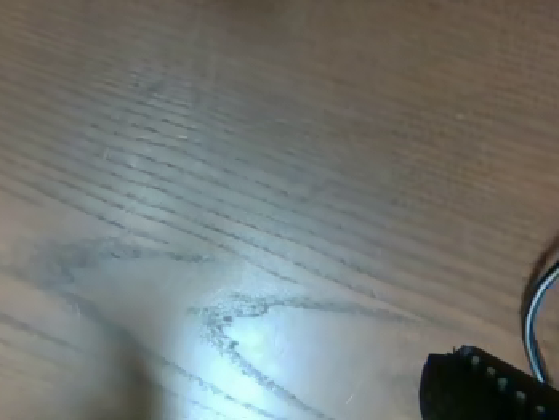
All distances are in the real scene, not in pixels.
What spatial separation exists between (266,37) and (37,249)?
0.155 m

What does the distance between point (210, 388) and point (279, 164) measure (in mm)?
132

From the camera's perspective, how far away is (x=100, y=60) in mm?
222

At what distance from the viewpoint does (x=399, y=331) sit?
273mm

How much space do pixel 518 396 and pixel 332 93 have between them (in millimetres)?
166

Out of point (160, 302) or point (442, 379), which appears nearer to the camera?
point (442, 379)

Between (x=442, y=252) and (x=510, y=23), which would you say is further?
(x=442, y=252)

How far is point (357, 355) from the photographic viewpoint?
0.910 ft

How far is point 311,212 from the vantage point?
25.0 cm

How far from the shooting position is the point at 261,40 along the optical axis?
222 millimetres

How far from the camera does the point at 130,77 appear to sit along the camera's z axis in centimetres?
22.6

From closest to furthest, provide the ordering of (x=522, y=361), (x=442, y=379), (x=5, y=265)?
1. (x=442, y=379)
2. (x=5, y=265)
3. (x=522, y=361)

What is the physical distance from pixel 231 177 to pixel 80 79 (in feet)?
0.271

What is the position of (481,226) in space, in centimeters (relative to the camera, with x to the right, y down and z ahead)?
(9.0, 0.7, 25.4)

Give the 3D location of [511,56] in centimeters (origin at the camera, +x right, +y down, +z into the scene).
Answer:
(9.3, -6.3, 22.8)

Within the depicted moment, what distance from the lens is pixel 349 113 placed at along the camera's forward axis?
0.767ft

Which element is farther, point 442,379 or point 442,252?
point 442,252

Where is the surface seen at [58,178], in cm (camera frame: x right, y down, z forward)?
(-10.8, -1.5, 24.2)

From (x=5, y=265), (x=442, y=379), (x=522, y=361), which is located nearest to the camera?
(x=442, y=379)

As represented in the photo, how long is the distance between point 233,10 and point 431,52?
84mm

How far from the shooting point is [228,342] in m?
0.275

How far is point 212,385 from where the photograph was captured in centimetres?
28.4

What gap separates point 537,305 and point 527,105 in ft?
0.314
